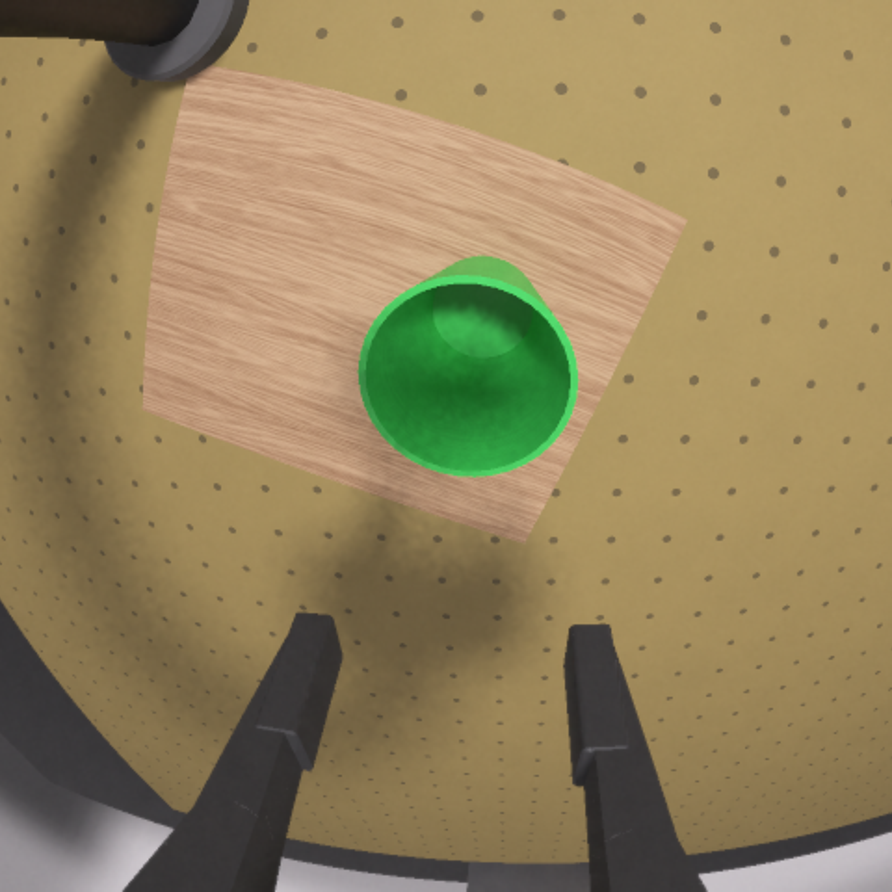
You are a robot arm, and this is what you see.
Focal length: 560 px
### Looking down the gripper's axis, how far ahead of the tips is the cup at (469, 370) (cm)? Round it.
Approximately 20 centimetres.

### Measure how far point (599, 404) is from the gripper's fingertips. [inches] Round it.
Approximately 9 inches.

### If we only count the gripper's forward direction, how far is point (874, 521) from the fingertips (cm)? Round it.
Approximately 22 centimetres.

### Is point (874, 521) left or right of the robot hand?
Right.

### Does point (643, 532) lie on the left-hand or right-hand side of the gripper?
Right.

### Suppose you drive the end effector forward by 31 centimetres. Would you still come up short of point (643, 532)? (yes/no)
No.

